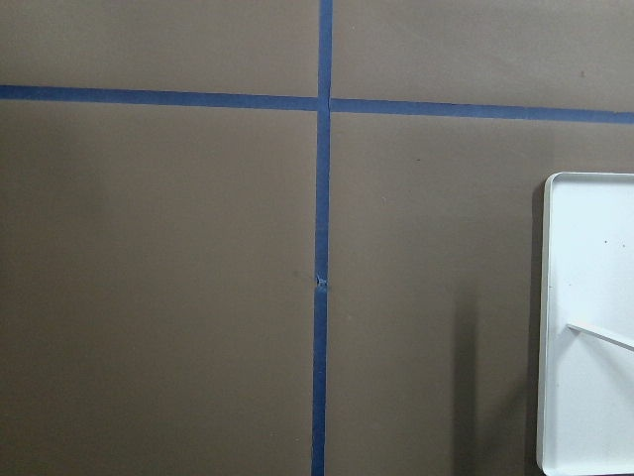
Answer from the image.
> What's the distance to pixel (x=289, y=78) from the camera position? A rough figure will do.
34 cm
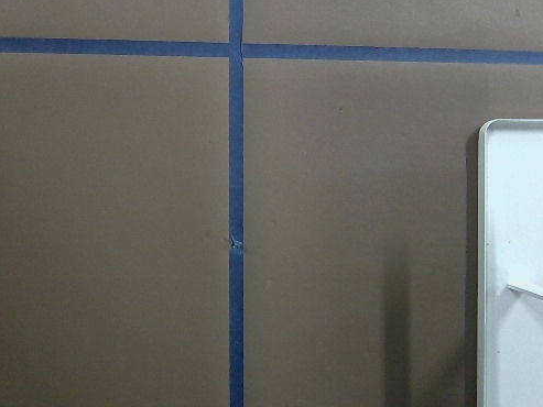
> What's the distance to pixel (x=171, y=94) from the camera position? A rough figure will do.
34 cm
